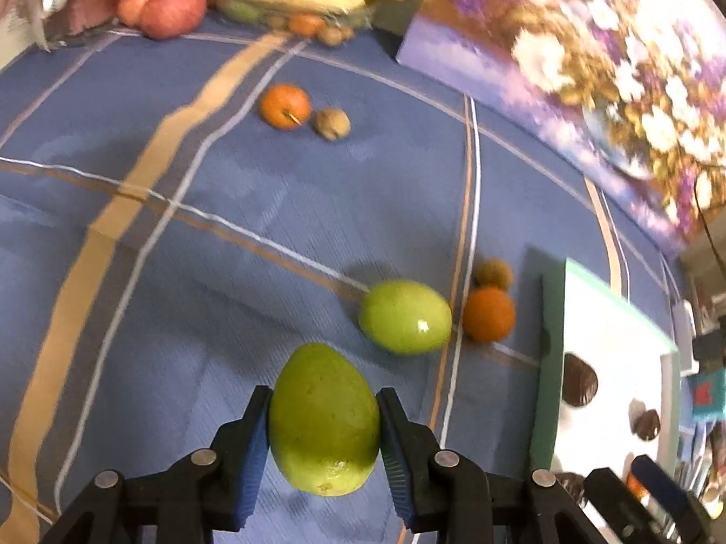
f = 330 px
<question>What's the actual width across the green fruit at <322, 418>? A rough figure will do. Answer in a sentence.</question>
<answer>From the image, the width of the green fruit at <322, 418> is estimated at 3 cm.</answer>
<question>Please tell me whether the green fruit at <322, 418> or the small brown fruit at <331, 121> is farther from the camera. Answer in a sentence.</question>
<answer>Ranking the green fruit at <322, 418> and the small brown fruit at <331, 121> by depth, the farther comes out as the small brown fruit.</answer>
